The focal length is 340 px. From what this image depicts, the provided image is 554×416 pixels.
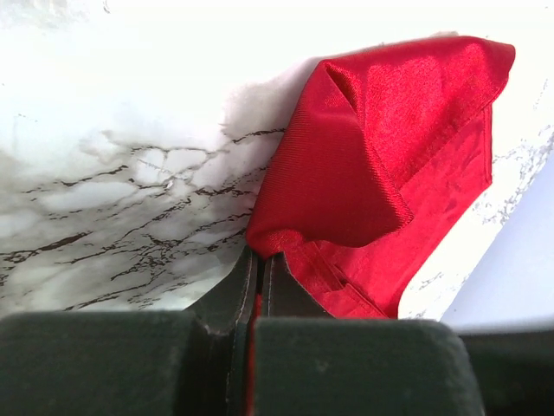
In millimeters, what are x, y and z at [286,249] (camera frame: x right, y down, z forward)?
(3, 15, 139)

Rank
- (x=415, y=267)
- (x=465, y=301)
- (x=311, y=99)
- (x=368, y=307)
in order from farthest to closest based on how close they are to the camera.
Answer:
1. (x=465, y=301)
2. (x=415, y=267)
3. (x=368, y=307)
4. (x=311, y=99)

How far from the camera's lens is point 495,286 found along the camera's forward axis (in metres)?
0.54

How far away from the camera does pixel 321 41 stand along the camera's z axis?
12.0cm

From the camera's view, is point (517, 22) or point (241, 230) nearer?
point (241, 230)

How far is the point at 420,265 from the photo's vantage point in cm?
32.3

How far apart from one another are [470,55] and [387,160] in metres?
0.07

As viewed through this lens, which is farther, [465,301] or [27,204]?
[465,301]

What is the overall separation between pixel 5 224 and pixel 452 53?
195 millimetres

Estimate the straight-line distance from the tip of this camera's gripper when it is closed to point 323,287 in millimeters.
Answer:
73

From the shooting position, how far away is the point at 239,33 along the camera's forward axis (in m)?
0.10

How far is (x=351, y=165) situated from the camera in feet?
0.43

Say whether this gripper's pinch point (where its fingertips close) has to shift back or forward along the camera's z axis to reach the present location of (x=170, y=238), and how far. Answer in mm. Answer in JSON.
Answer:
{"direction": "back", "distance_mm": 26}

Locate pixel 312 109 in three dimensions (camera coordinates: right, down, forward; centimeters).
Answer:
(1.2, -3.7, 12.4)

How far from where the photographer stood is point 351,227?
14.5 cm

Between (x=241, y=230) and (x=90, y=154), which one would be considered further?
(x=241, y=230)

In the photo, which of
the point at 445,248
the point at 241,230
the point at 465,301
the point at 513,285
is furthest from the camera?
the point at 465,301

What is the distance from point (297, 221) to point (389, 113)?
2.90 inches

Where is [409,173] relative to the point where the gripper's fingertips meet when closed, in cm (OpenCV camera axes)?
(8.7, -4.3, 6.2)

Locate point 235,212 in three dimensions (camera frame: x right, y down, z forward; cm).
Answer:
(-1.8, 0.0, 13.7)

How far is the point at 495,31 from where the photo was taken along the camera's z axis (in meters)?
0.20

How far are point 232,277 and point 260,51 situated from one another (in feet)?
0.24

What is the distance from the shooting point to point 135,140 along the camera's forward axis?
0.10m

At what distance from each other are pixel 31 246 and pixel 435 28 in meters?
0.18

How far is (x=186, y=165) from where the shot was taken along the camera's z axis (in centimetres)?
11.2

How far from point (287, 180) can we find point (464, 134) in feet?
0.57

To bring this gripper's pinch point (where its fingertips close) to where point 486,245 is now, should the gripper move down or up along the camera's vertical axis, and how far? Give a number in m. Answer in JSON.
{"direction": "down", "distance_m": 0.032}
